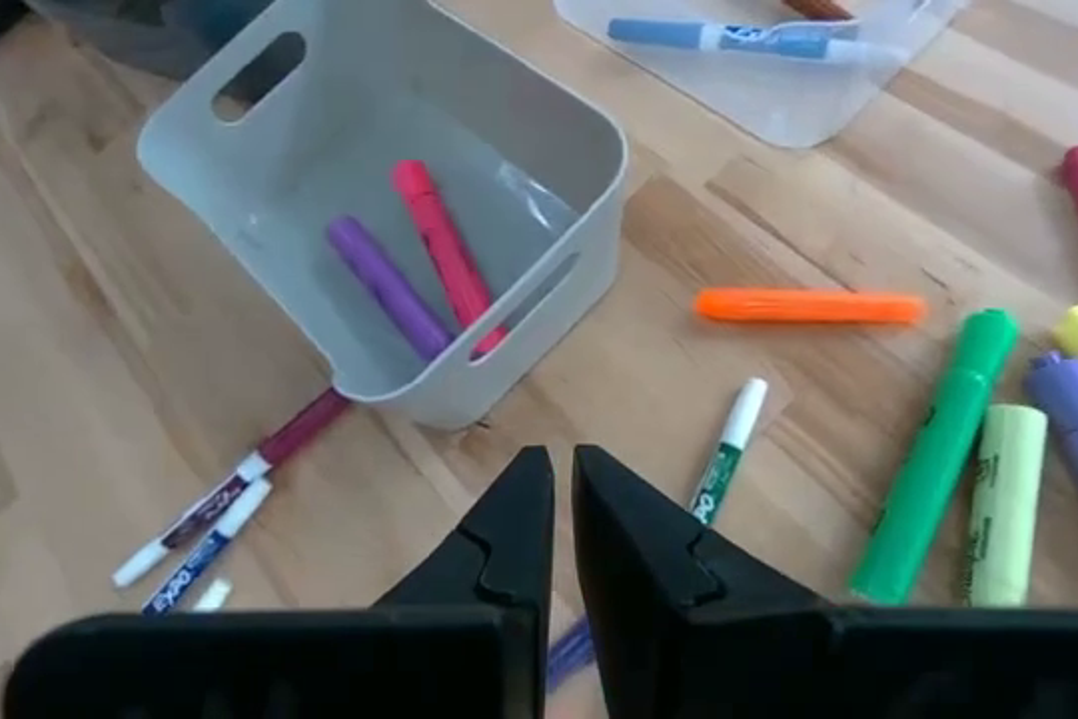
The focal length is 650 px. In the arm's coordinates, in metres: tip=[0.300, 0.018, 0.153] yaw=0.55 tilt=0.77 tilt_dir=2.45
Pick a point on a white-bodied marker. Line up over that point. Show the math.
White-bodied marker: at (196, 554)
Where the gripper would land: (660, 549)
Error right in the picture ≈ -0.206 m
Error up in the picture ≈ 0.000 m
Picture right, in the arm's axes = (cos(yaw), sin(yaw)) = (cos(0.55), sin(0.55)) = (0.853, 0.523)
Picture up, in the arm's axes = (-sin(yaw), cos(yaw)) = (-0.523, 0.853)
Move = error right × picture right + error up × picture up = -0.206 × (0.853, 0.523) + 0.000 × (-0.523, 0.853) = (-0.176, -0.108) m
Target = tip + move = (0.300, 0.018) + (-0.176, -0.108) = (0.124, -0.090) m
Distance to move = √((-0.176)² + (-0.108)²) = 0.206 m
Lined up before moving (within 0.02 m)? 0.206 ≥ 0.02, so no
